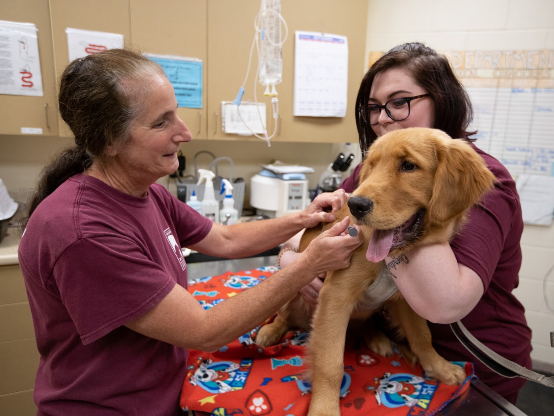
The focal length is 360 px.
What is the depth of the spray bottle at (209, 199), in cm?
252.3
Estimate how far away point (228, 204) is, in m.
2.539
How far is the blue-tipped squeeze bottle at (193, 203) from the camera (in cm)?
245.9
